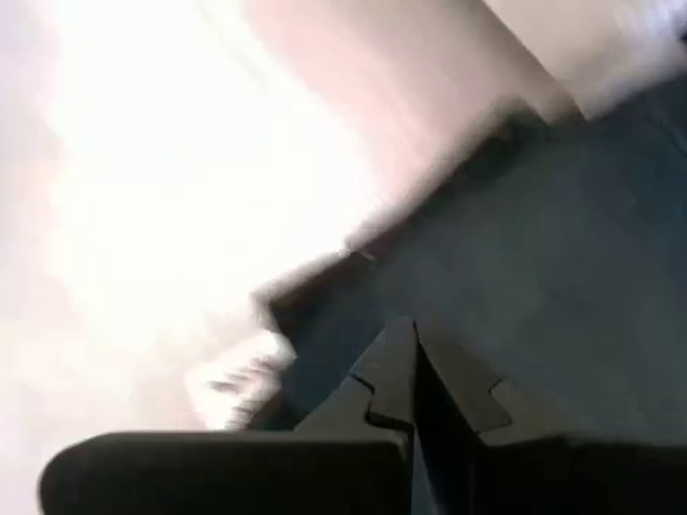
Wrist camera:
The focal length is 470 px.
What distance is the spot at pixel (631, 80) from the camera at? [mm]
261 mm.
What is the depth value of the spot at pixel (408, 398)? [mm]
67 mm.
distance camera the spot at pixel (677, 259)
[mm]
236 mm.
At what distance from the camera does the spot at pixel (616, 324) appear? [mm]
223 mm.
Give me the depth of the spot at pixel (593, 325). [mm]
222 mm.
